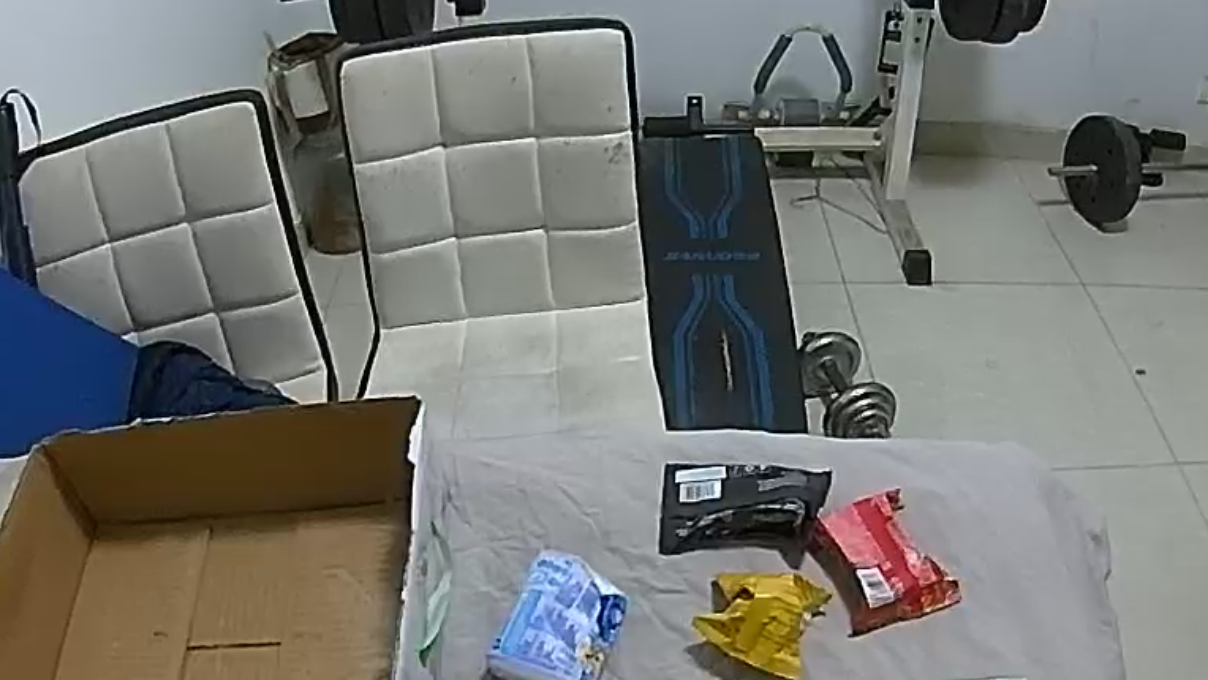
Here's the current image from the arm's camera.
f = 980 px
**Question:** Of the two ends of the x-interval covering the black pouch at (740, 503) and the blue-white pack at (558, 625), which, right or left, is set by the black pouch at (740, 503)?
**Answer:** right

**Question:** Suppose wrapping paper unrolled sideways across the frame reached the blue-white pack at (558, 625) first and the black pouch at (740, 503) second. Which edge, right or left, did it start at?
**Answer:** left

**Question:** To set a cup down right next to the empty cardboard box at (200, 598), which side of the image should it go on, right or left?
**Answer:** left

